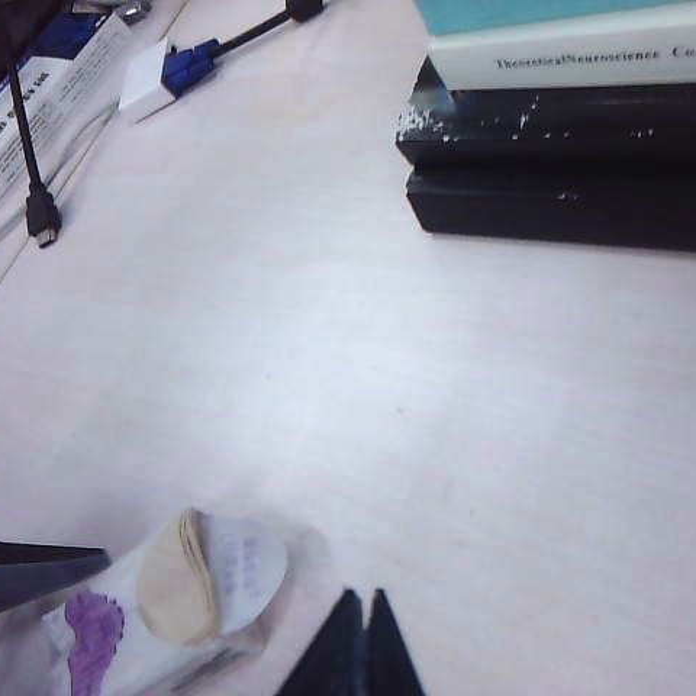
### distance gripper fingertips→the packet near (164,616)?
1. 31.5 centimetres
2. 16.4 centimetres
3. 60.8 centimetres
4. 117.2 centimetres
2.

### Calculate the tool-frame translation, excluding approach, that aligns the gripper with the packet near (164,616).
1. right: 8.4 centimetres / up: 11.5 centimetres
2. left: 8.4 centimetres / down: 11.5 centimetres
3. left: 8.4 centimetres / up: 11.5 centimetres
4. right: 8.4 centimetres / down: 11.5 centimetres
2.

